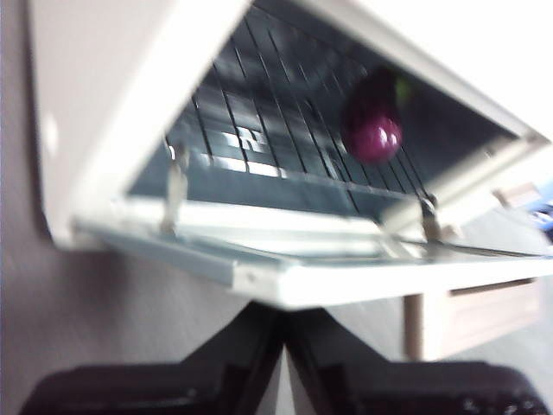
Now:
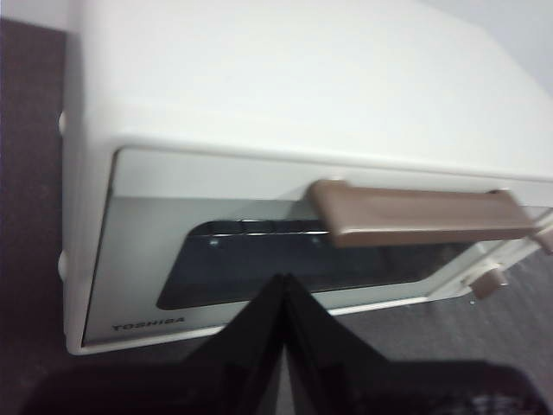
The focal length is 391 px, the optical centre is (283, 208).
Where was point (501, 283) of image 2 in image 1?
[452, 231]
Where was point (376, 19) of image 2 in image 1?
out of view
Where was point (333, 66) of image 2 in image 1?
out of view
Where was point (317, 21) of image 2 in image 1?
out of view
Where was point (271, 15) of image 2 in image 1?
out of view
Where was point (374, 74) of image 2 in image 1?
out of view
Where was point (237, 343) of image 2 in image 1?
on the gripper
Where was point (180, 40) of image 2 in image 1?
out of view
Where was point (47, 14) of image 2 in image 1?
out of view
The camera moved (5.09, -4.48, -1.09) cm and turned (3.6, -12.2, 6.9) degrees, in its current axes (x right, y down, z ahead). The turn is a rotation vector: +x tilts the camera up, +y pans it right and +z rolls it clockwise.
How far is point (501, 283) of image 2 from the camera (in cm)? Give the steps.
Same point in image 1: (452, 231)
Lens distortion: small
With the camera's turn undone = (452, 231) rotated by (-3.6, 12.2, -6.9) degrees = (567, 232)
Parallax in x = 567 - 501 = 66 px
Pixels from centre = 567 - 283 = 284 px
Depth = (focal length * move right - pixels from centre * move ahead) / parallax = (391 * 5.09 - 284 * (-1.09)) / 66 = (1990.19 - (-309.56)) / 66 = 2299.75 / 66 = 34.8 cm
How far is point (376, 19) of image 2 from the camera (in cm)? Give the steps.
Same point in image 1: out of view, so can't triangulate
Depth by eye ~ 27.6 cm
